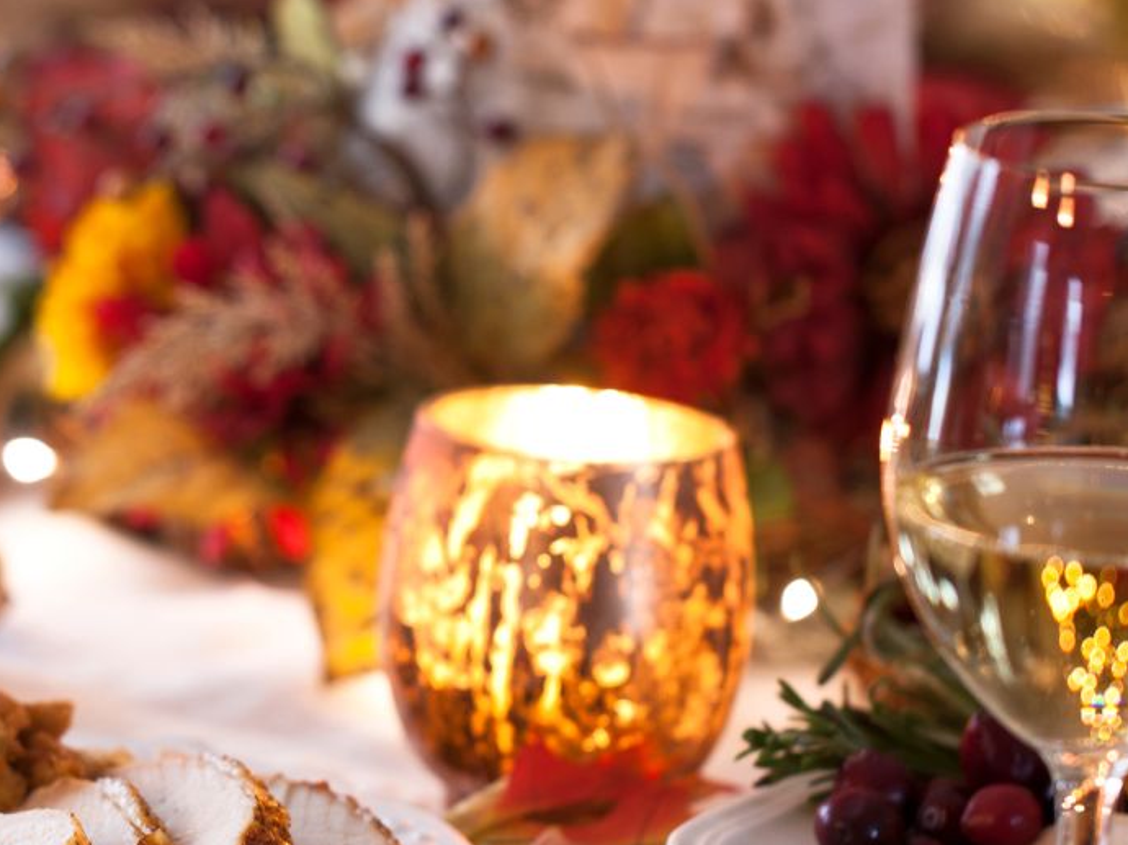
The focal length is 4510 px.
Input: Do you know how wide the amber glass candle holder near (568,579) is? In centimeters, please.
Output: It measures about 8.7 centimeters.
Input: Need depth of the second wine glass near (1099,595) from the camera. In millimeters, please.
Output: Roughly 851 millimeters.
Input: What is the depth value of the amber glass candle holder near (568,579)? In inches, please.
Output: 41.5 inches or so.
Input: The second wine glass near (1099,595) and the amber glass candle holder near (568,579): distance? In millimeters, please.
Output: Somewhere around 219 millimeters.
